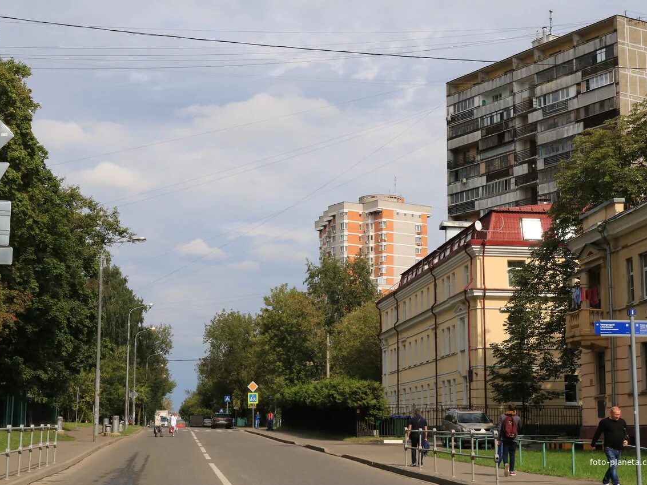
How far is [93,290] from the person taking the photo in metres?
54.1

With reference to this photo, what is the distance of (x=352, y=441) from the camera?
139ft

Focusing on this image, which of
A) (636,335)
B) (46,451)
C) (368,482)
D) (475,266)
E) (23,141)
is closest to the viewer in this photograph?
(636,335)

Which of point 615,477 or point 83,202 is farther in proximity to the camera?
point 83,202

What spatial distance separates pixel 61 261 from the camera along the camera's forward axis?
45215 mm

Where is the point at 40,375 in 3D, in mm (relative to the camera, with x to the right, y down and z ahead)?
(-13681, 6426, 43588)

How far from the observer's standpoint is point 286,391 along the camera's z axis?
5718cm

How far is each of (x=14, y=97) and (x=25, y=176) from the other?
3500 millimetres

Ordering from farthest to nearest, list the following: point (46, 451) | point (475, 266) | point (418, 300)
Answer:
1. point (418, 300)
2. point (475, 266)
3. point (46, 451)

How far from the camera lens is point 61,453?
29.7 meters

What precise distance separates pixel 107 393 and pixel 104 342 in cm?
2529

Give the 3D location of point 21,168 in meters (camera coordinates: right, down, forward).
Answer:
(-12.10, -2.96, 36.06)

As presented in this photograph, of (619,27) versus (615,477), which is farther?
(619,27)

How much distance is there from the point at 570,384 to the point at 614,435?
3417 cm

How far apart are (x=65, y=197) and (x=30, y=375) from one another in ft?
40.5

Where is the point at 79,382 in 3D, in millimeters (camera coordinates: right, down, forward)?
(-18374, 10540, 67720)

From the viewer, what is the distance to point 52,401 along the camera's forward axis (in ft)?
168

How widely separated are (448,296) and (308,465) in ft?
103

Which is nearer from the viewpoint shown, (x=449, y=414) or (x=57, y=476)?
(x=57, y=476)

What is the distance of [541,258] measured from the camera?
42.2 m

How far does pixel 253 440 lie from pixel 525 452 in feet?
61.9

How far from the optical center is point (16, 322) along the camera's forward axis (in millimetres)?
41804

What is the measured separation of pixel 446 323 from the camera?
5554 centimetres
